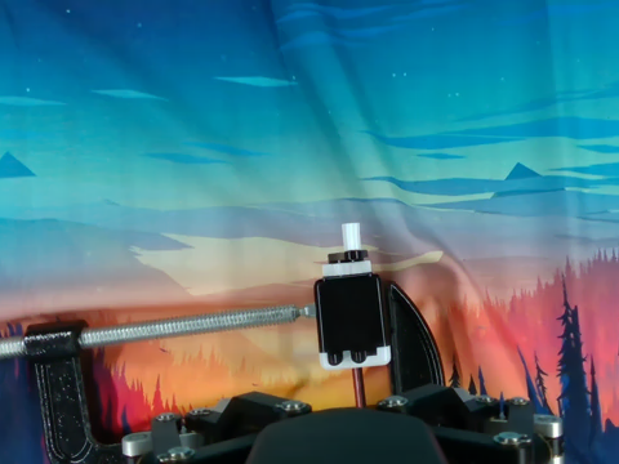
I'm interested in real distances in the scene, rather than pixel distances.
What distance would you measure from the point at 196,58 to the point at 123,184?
0.111m

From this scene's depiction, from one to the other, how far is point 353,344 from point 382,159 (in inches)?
5.96

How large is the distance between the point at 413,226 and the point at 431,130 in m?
0.075

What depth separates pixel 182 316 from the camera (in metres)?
0.439

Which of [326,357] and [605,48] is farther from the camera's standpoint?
[605,48]

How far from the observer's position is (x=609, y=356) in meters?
0.437

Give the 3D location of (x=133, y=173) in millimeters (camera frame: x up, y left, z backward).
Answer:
(44, 133, -453)

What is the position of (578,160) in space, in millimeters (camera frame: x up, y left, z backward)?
(55, -207, -437)

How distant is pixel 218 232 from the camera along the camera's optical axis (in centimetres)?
45.0

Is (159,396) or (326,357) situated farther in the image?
(159,396)

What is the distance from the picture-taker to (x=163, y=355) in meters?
0.452

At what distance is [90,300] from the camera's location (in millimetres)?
455

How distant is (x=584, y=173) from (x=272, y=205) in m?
0.241

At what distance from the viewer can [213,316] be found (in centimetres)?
43.4

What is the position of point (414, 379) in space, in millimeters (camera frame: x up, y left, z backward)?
(-110, -78, -429)

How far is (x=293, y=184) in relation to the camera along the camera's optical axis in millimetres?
447

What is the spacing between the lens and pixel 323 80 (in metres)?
0.445

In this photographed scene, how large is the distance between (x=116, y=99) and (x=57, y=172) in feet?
0.232

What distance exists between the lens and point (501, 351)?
44.0 cm

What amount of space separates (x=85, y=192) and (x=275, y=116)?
0.154 meters
